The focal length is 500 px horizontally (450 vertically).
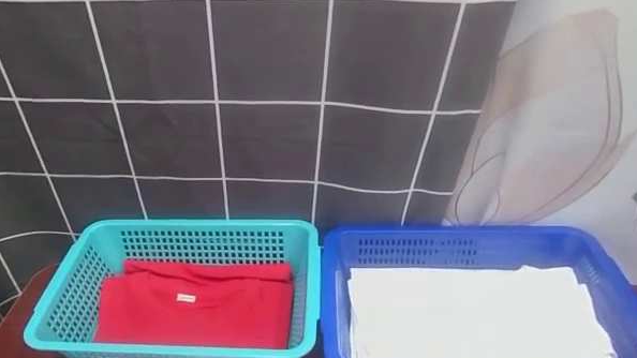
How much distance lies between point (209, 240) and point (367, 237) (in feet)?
0.765

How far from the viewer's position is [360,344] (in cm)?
61.7

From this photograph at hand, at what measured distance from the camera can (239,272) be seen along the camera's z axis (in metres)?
0.741

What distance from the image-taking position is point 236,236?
2.402 ft

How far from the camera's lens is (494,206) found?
0.700 metres

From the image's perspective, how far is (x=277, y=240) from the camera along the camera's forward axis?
28.86 inches

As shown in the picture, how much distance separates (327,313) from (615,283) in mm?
343

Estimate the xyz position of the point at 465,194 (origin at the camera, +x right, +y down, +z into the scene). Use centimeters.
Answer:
(19.3, 2.5, 70.5)

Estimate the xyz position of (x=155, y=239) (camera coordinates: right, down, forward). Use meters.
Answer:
(-0.246, 0.099, 0.735)

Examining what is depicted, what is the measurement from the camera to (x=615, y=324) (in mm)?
601

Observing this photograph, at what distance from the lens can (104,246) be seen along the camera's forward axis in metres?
0.707

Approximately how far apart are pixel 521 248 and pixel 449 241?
91mm

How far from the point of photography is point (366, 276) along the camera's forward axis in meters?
0.705

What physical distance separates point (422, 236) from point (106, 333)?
0.456m

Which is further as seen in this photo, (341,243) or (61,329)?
(341,243)

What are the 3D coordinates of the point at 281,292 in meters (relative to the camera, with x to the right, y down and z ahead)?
(-0.052, 0.180, 0.708)

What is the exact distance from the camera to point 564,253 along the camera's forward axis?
695 mm

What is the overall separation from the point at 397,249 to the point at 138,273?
1.274 ft

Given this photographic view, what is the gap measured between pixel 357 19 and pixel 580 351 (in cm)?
46.5
